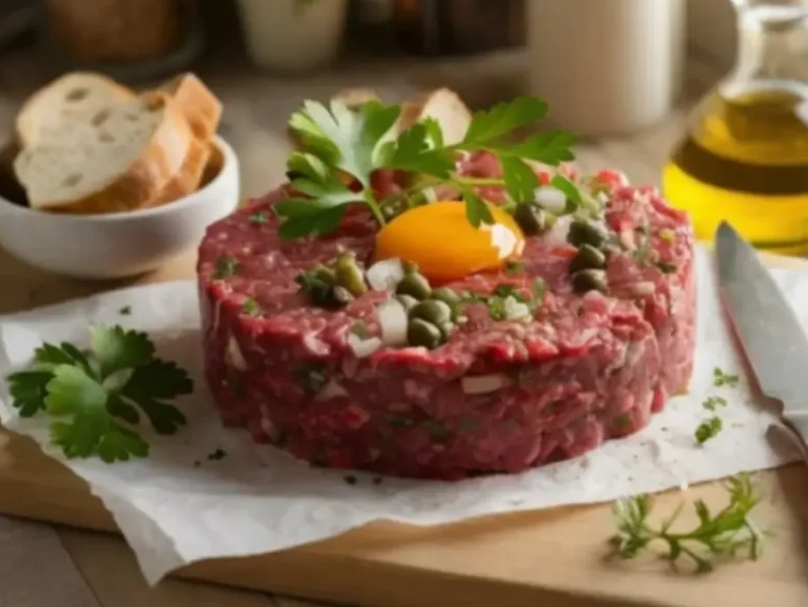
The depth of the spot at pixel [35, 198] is 31.9 in.
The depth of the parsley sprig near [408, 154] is 29.5 in.
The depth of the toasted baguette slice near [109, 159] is 32.3 in.
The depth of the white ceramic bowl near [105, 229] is 31.5 in.
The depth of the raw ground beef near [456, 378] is 27.4 in.
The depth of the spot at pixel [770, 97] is 32.7 in.
